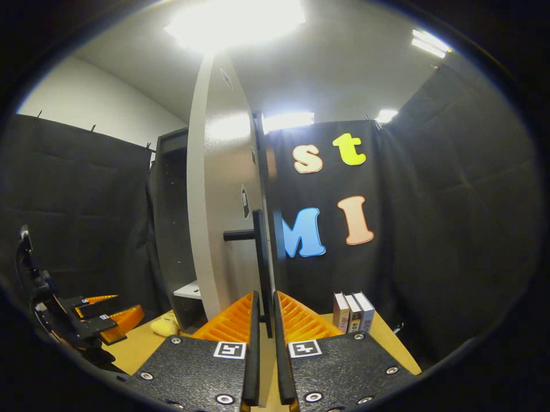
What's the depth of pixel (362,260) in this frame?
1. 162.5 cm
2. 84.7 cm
2
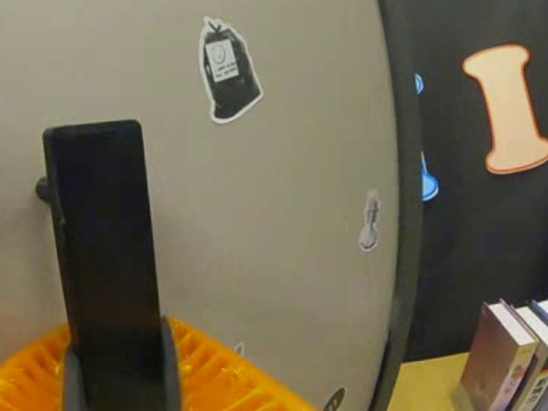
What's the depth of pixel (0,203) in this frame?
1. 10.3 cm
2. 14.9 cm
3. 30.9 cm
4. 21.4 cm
1
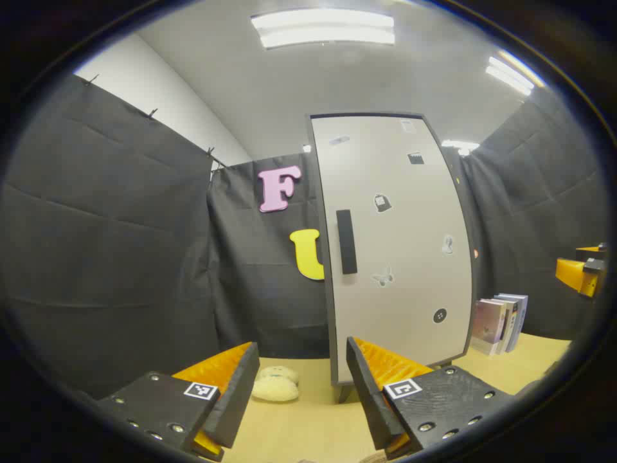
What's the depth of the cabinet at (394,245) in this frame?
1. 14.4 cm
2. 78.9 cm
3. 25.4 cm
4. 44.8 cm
4
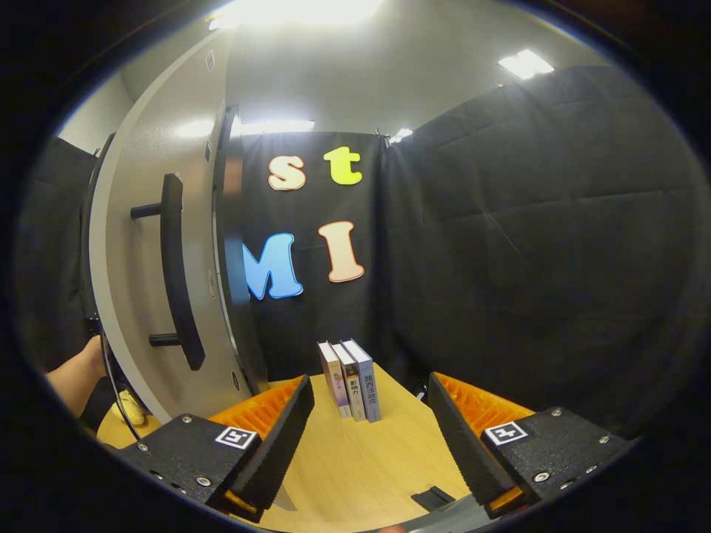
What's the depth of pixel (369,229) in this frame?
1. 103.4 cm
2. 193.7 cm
1
